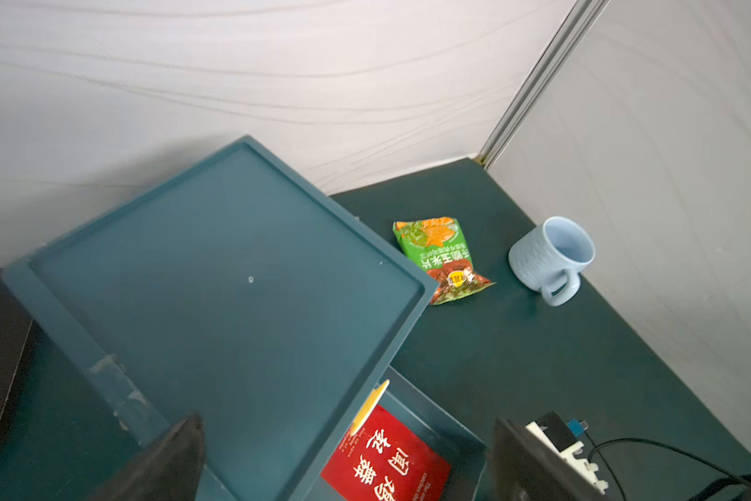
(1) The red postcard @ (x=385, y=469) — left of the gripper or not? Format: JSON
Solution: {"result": false}
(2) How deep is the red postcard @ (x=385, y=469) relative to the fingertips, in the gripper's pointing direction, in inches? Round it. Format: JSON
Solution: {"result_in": 6}
